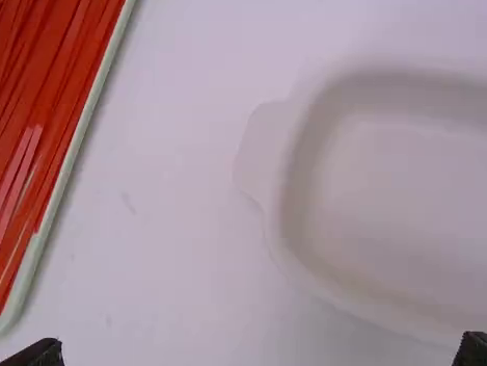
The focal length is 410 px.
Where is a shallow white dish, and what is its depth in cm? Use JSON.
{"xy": [421, 191], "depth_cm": 24.7}
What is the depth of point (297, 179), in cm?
24.2
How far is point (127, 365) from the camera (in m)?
0.263
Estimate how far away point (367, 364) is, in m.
0.236
